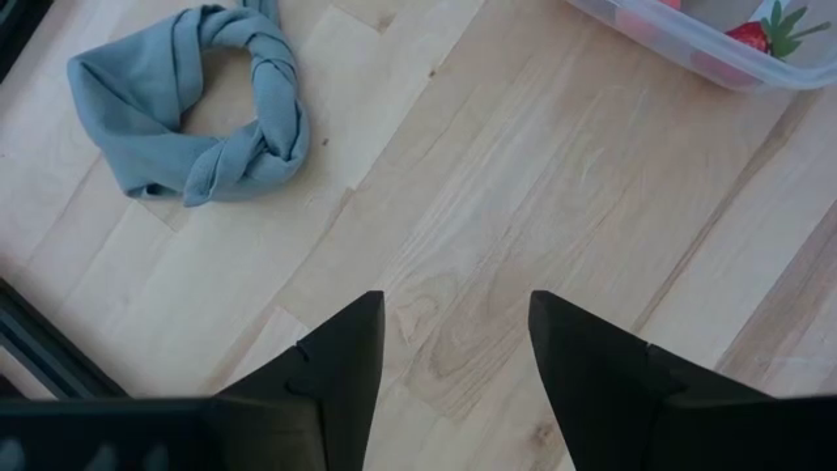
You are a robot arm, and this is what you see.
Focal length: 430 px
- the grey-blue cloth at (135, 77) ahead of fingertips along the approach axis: 206 mm
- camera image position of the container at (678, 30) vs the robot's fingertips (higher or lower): higher
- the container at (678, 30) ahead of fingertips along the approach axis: 133 mm
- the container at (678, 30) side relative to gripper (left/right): right
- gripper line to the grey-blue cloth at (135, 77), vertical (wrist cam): up by 62 mm
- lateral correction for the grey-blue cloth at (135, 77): left by 204 mm
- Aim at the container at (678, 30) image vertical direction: up
